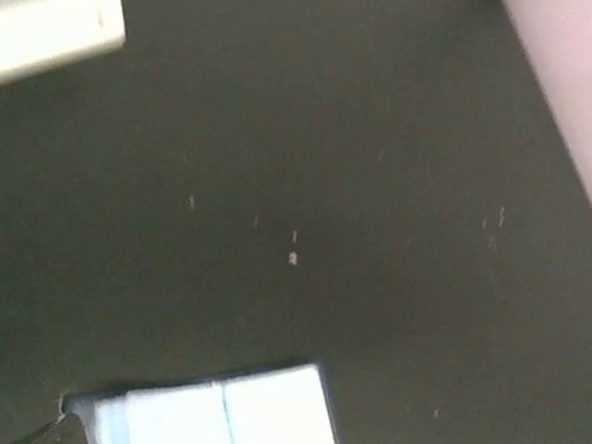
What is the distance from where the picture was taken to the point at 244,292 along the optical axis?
0.370 meters

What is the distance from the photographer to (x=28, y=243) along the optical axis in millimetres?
312

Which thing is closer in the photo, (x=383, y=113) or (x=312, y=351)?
(x=312, y=351)

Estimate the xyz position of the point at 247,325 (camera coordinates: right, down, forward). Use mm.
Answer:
(-30, 66, 361)

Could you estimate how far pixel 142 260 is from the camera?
342mm

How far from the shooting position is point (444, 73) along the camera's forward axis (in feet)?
2.080

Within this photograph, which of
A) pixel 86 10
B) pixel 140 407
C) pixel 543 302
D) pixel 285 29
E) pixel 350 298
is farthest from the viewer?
pixel 543 302

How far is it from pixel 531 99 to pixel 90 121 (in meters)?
0.581

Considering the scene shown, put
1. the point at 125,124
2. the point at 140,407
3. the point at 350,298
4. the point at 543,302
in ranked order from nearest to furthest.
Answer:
the point at 140,407, the point at 125,124, the point at 350,298, the point at 543,302

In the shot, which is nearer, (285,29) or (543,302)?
(285,29)

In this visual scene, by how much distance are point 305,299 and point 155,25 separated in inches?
8.81

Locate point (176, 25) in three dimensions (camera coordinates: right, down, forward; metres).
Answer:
(-0.087, -0.144, 0.438)

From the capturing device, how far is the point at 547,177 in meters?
0.671

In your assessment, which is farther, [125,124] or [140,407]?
[125,124]

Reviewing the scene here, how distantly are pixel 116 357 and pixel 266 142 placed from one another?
197 mm

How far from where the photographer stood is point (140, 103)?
38.9 cm

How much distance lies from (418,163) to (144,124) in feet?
0.856

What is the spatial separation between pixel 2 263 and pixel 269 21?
304 millimetres

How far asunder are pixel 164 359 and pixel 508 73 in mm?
598

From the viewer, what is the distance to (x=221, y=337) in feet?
1.141

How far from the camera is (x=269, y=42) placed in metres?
0.489

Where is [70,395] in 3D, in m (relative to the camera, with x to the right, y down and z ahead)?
(-0.112, 0.087, 0.290)

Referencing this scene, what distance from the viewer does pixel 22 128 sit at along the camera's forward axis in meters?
0.338
